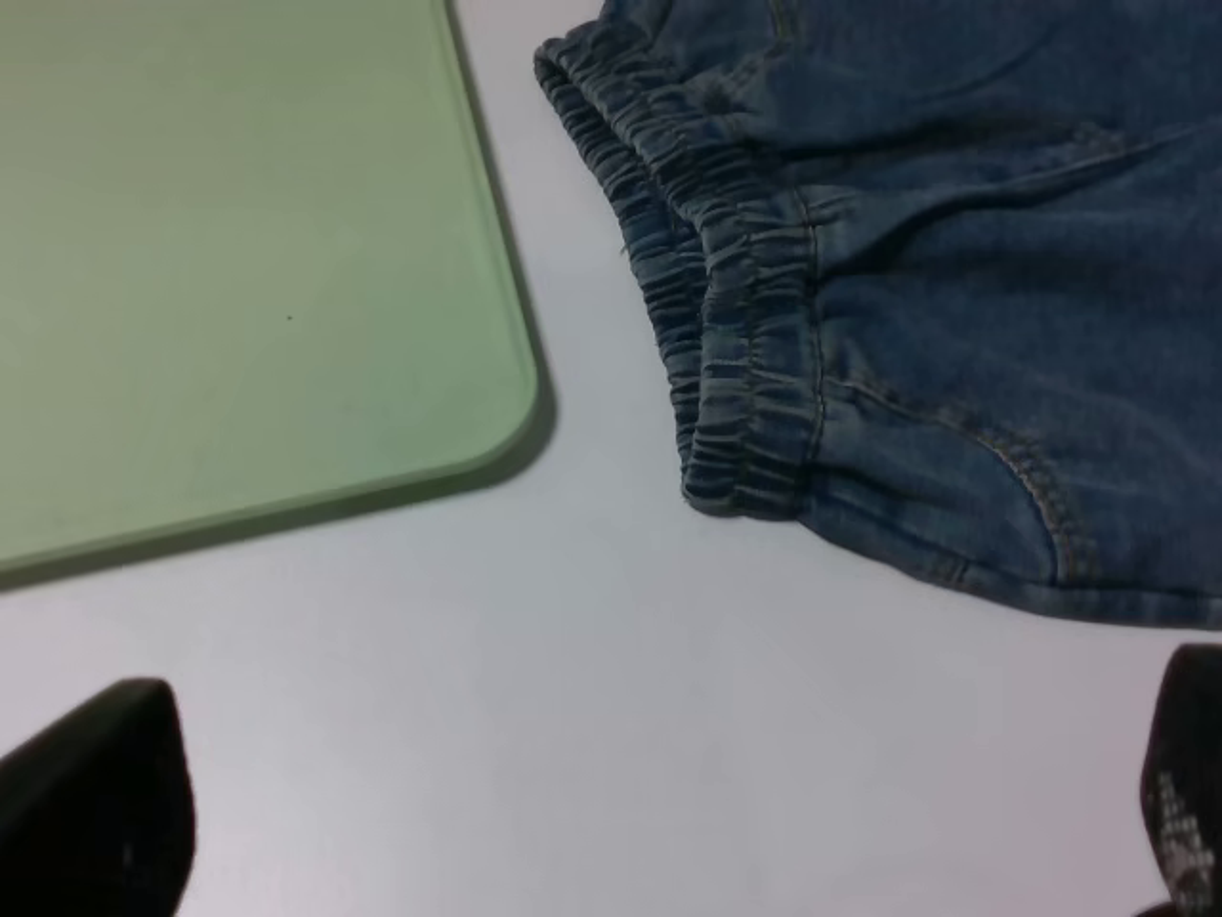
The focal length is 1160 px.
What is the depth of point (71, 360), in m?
0.427
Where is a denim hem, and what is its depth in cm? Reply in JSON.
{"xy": [718, 239], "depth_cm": 42.1}
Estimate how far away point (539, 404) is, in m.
0.422
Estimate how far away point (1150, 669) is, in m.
0.368
